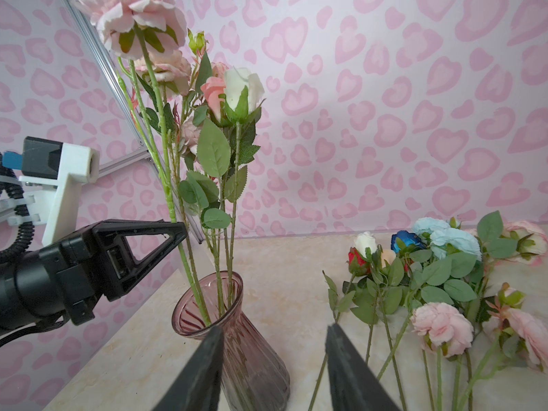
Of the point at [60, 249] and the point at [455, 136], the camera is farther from the point at [455, 136].
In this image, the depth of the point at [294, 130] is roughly 0.64 metres.
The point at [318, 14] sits 0.50 metres from the camera.
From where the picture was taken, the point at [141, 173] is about 0.85 metres away.
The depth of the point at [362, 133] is 0.57 metres.
